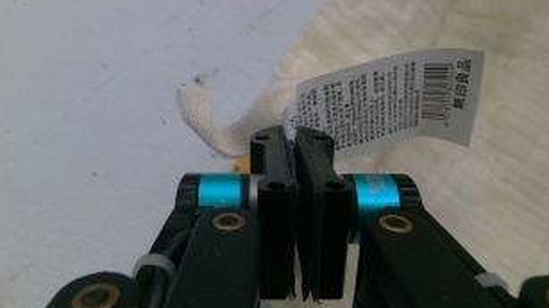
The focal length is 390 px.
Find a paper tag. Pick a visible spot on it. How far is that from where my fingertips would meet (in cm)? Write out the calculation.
Where the fingertips would meet: at (283, 167), depth ≈ 11.4 cm
Paper tag: at (394, 94), depth ≈ 11.4 cm
Forward = object depth - fingertip depth = 11.4 - 11.4 = 0.0 cm
Right of the fingertips ≈ 3.3 cm
Down from the fingertips ≈ -2.1 cm
Total distance = sqrt(forward^2 + right^2 + down^2) = sqrt(0.0^2 + 3.3^2 + (-2.1)^2) = 3.9 cm
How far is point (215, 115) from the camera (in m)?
0.179
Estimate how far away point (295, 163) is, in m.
0.091
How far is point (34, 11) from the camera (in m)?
0.248
